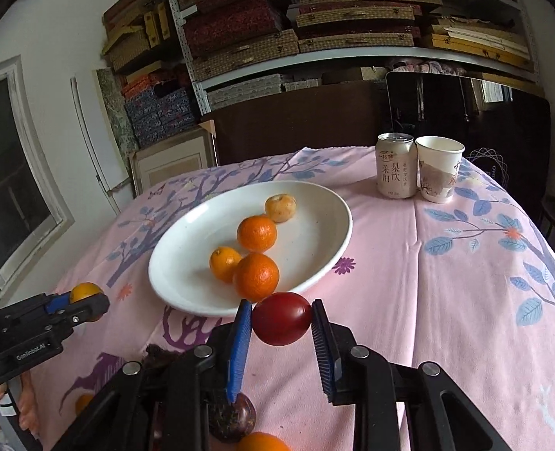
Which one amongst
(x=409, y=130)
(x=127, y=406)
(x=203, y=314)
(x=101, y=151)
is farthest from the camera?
(x=101, y=151)

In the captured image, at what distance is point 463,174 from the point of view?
327mm

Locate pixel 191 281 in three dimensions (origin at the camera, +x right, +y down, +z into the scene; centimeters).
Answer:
(-10.3, 6.5, 27.1)

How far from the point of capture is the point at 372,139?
1.007 metres

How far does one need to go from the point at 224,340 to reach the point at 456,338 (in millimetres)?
178

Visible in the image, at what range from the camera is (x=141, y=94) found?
1.211m

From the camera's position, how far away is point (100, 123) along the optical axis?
1110mm

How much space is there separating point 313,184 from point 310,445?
315 millimetres

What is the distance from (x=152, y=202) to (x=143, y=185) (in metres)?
0.956

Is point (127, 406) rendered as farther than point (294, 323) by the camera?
No

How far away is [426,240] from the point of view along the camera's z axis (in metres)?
0.239

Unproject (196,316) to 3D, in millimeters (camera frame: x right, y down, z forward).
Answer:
(-87, 95, 233)

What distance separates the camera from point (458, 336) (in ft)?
0.454

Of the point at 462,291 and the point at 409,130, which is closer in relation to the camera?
the point at 462,291

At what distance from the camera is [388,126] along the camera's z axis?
0.951 meters

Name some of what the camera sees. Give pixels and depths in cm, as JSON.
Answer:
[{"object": "drink can", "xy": [395, 165], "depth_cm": 30.1}, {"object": "paper cup", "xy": [439, 169], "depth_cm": 26.2}, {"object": "dark purple fruit", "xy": [232, 419], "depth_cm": 12.0}, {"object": "dark red fruit", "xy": [282, 318], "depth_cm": 10.6}]

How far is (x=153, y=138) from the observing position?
1.373 metres

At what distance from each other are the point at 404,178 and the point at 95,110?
164.0cm
